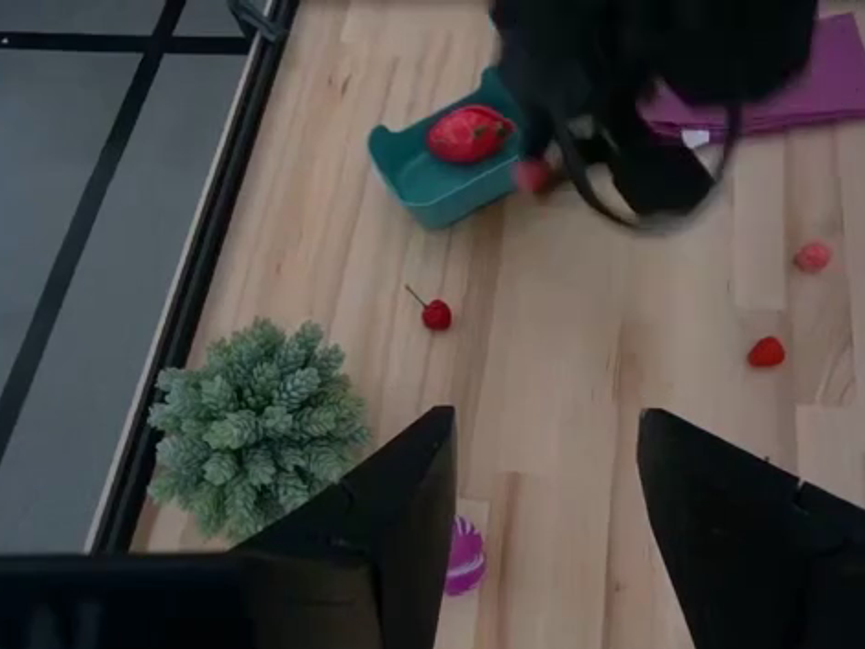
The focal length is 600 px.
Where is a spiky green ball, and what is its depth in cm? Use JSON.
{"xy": [254, 427], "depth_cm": 36.9}
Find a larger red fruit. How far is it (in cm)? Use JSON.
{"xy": [469, 135], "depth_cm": 54.2}
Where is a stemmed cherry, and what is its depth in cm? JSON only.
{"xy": [436, 315], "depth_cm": 50.6}
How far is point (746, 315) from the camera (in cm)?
49.4
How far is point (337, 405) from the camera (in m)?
0.394
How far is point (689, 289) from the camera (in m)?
0.507
